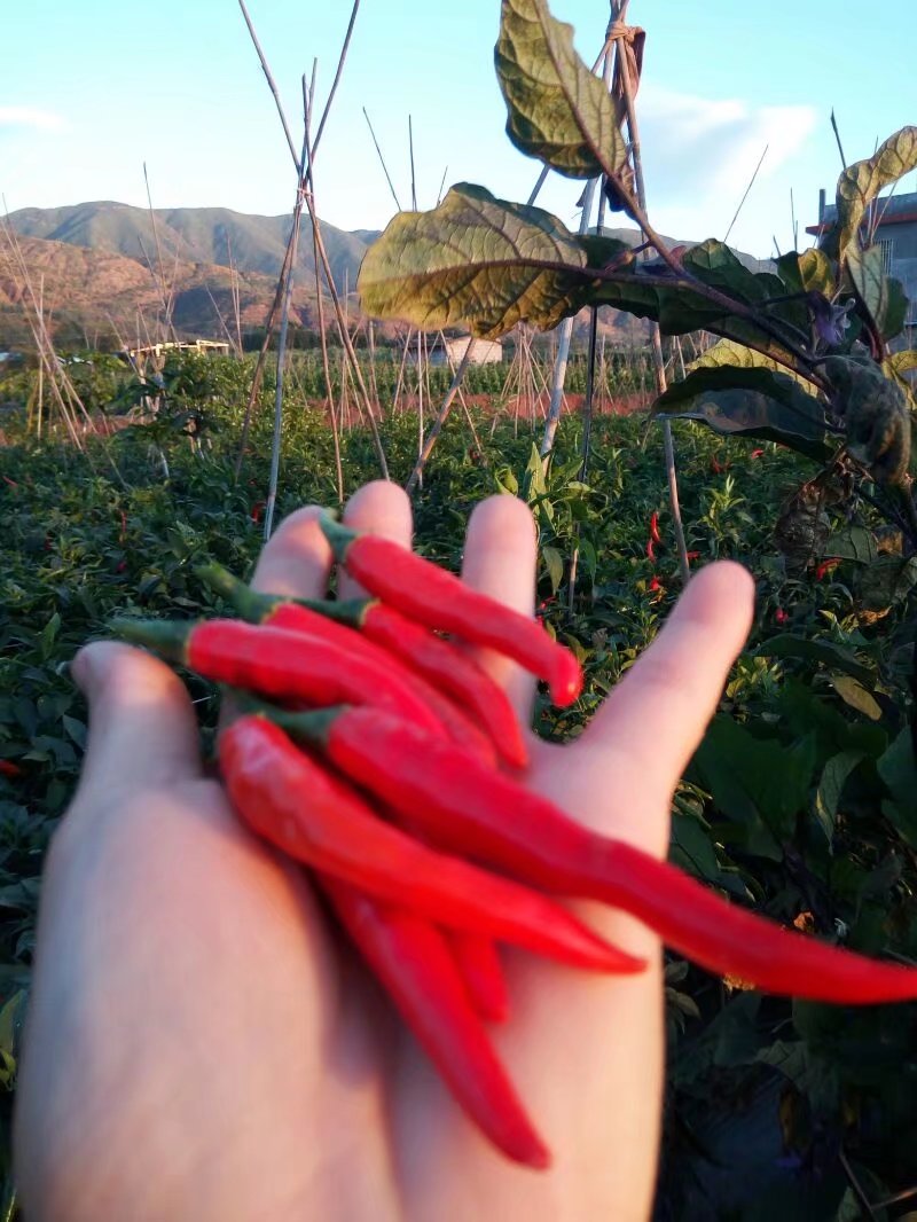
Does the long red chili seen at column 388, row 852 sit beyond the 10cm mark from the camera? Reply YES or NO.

YES

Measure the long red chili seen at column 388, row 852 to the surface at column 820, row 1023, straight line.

~12cm

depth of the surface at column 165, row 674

~34cm

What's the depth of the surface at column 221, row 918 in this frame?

~28cm

